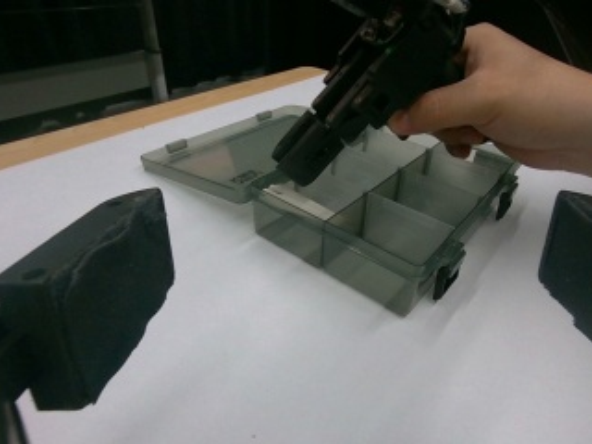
**Question:** Depth ordering question: pixel (276, 315) in front of pixel (6, 63) relative to the camera?
**Answer:** Yes

**Question:** distance pixel (354, 222) and pixel (6, 63)
Give it in centimeters. Round it.
**Answer:** 187

**Question:** How far is pixel (123, 245) located from pixel (468, 424), in centimeters? Round it.
**Answer:** 18

**Question:** How far away from the viewer does pixel (426, 84) sit, in centimeters? Round it.
**Answer:** 22

**Question:** What depth would a depth sensor at the camera report for pixel (468, 424), in centimeters? Round it.
**Answer:** 18

**Question:** depth from camera for pixel (123, 245)
Give it in centimeters. Round it.
**Answer:** 8

